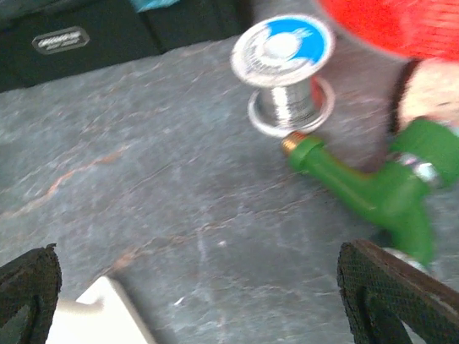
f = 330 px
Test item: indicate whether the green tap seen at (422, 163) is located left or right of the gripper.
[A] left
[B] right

[B] right

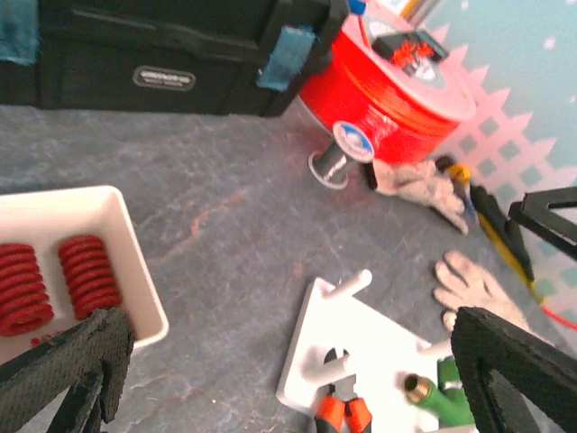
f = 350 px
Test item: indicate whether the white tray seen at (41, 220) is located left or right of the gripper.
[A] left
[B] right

[A] left

